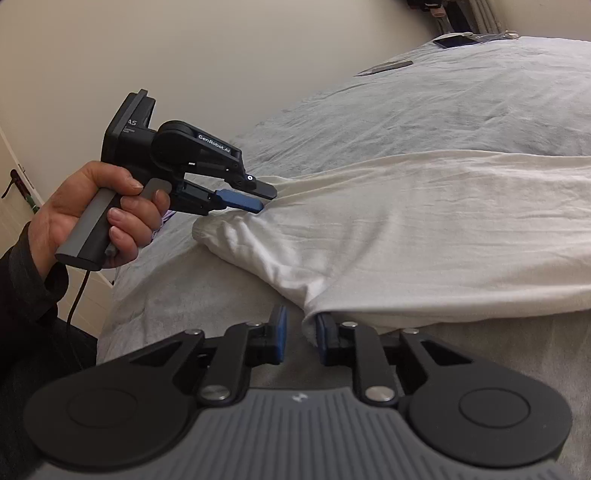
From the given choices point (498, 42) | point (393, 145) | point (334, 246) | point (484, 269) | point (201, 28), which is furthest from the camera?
point (201, 28)

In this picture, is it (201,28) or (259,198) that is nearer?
(259,198)

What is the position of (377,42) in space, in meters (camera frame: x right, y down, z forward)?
(0.564, -1.366, 1.539)

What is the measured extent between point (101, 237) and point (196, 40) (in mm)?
1465

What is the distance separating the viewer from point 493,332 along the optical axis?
10.1cm

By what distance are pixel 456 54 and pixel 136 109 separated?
95.0cm

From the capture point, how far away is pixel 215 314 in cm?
21.2

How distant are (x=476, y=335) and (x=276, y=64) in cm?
164.6

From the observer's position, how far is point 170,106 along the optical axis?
48.51 inches

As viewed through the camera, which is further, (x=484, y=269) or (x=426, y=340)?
(x=484, y=269)

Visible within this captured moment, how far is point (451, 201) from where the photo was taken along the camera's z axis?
0.584 ft

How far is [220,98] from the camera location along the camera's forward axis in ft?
4.35

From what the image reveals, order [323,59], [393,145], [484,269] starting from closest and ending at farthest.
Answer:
[484,269] → [393,145] → [323,59]

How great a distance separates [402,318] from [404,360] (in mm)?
48

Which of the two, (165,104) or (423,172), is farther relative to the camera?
(165,104)

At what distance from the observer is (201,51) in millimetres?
1180

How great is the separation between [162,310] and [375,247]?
0.21 m

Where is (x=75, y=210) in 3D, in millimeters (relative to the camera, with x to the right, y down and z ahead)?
(-192, -27, 190)

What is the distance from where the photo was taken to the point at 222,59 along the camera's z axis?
1244 millimetres

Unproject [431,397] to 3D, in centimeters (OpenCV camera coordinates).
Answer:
(3.0, 3.5, 5.0)

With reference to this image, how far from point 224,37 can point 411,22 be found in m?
1.44

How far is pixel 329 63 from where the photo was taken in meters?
1.48

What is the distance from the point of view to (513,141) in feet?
0.65
